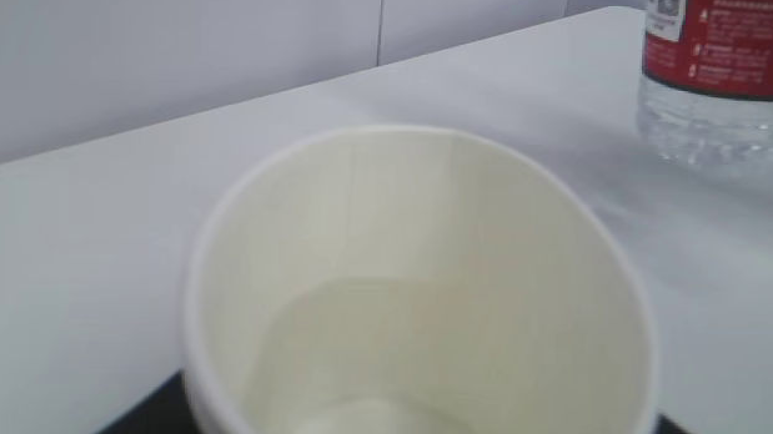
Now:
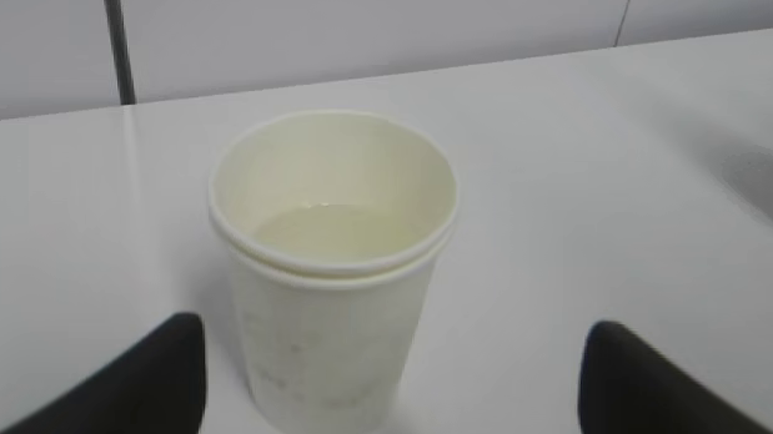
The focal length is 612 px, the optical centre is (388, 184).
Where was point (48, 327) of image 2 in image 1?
out of view
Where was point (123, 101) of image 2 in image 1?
out of view
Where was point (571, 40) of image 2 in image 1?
[329, 64]
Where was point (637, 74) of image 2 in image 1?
[404, 95]
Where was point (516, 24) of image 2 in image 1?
[259, 53]
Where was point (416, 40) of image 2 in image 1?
[126, 87]
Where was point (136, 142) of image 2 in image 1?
out of view
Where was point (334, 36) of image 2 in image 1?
out of view
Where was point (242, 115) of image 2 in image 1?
out of view
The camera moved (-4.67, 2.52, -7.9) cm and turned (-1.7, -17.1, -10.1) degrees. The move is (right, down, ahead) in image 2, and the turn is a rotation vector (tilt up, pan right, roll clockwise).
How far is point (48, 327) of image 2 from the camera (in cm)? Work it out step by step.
Same point in image 1: out of view, so can't triangulate
Depth by eye ≈ 22.8 cm
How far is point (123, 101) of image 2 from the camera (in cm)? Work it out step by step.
Same point in image 1: out of view, so can't triangulate
Depth by eye ≈ 37.1 cm
